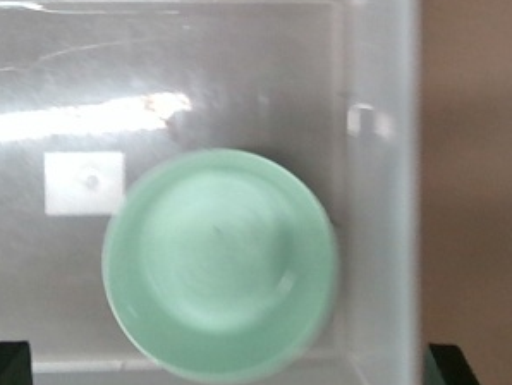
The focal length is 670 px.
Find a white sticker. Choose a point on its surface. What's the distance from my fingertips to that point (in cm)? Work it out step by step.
Where the fingertips would meet: pixel (228, 384), depth ≈ 16.4 cm
White sticker: pixel (81, 181), depth ≈ 38.5 cm
Ahead = object depth − fingertip depth = 38.5 − 16.4 = 22.1 cm
Right of the fingertips ≈ -9.9 cm
Down from the fingertips ≈ -3.4 cm
Straight-line distance = √(ahead² + right² + down²) = √(22.1² + (-9.9)² + (-3.4)²) = 24.5 cm
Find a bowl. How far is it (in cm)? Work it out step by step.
Pixel: (217, 265)
Edges: (102, 266), (339, 266)
Span in the image = 339 − 102 = 237 px
Actual span ≈ 12.9 cm
Depth = focal length × actual span / span in the image = 670 × 12.9 / 237 = 36.5 cm
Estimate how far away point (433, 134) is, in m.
0.397
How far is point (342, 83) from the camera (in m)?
0.393
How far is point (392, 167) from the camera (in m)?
0.311
